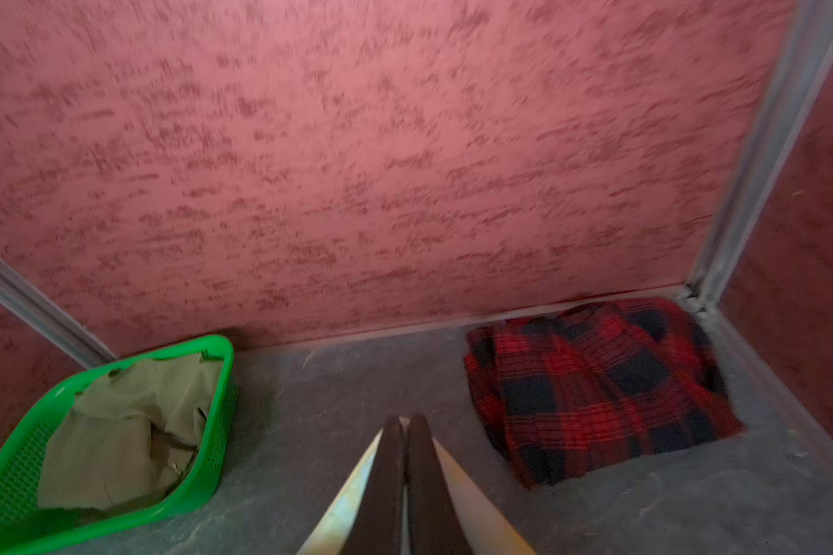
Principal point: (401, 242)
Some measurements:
1. Where is the plaid located with respect to the camera? Answer as x, y, z in inches, with axes x right, y down, z forward.
[10.1, 7.0, 17.6]
